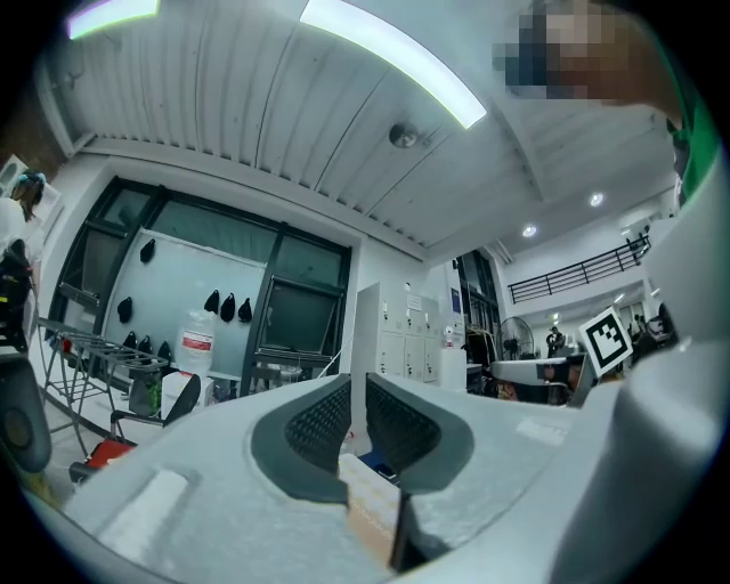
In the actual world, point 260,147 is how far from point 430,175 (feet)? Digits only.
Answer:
5.9
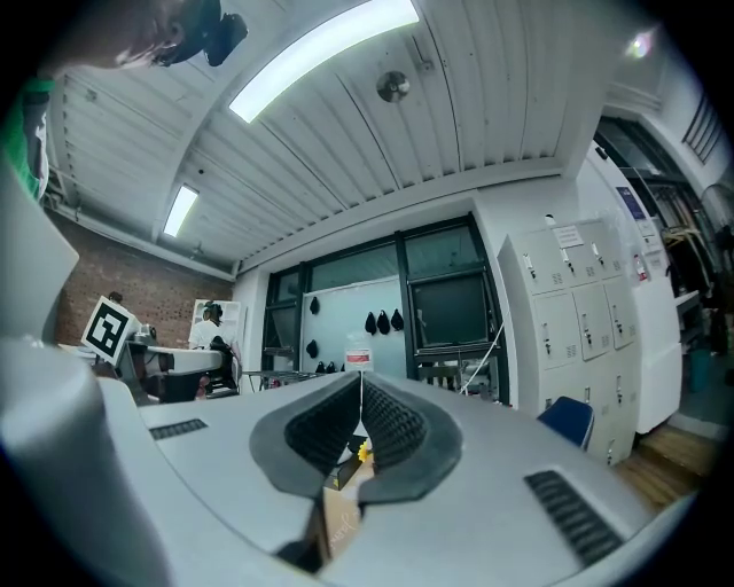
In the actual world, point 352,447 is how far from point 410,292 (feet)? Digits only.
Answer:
5.3
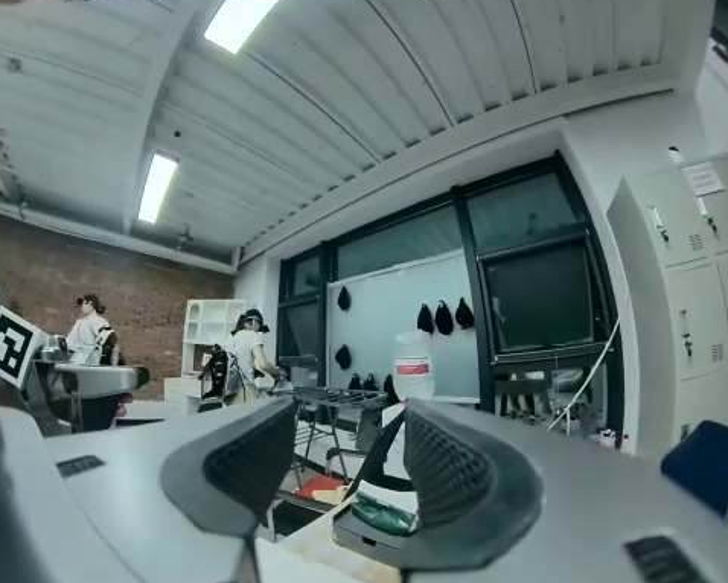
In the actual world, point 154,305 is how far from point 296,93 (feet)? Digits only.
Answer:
11.6
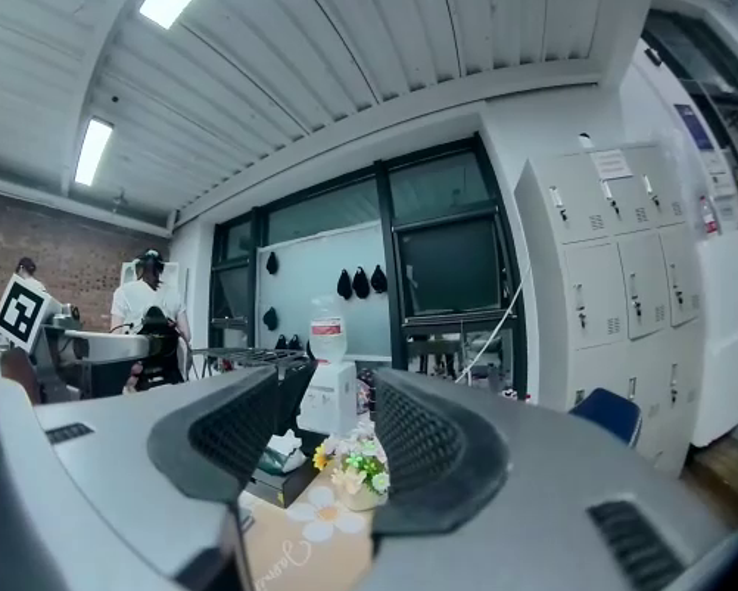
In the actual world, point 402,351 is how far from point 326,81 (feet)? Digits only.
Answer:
7.4
